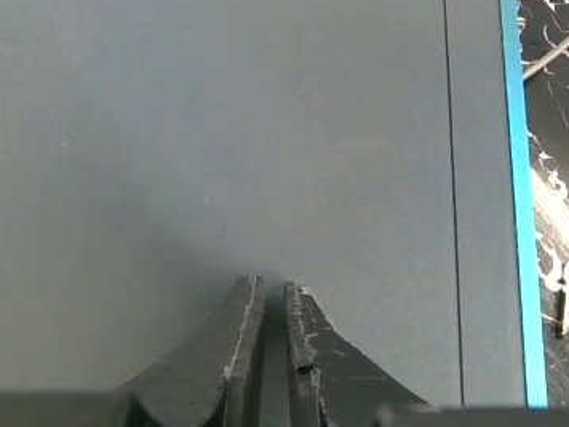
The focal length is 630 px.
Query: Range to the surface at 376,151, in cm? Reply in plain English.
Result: 16.5 centimeters.
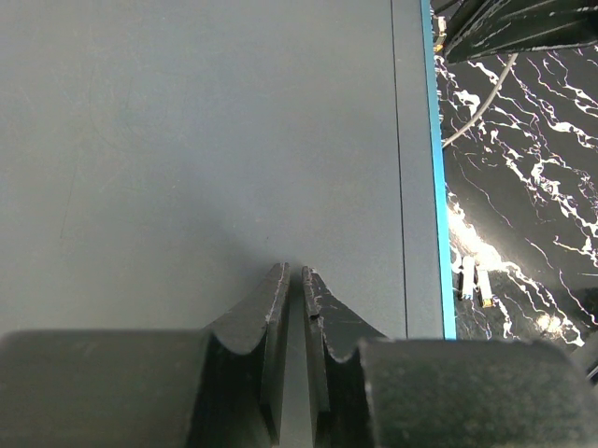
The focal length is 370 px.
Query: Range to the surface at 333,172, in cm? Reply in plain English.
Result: 16.9 centimeters.
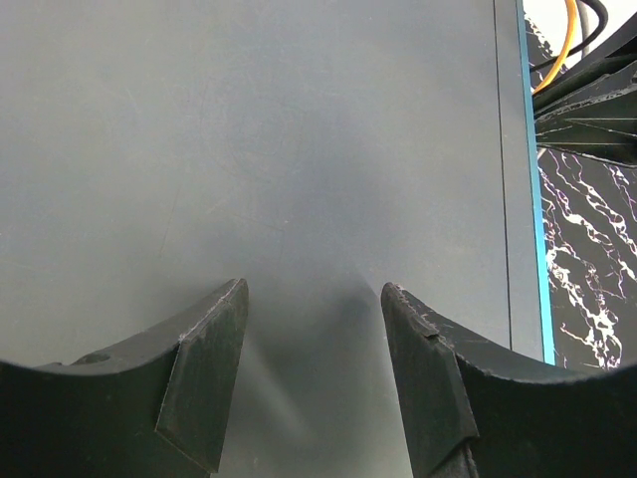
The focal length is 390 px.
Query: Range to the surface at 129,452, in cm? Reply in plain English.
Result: 6.2 centimeters.
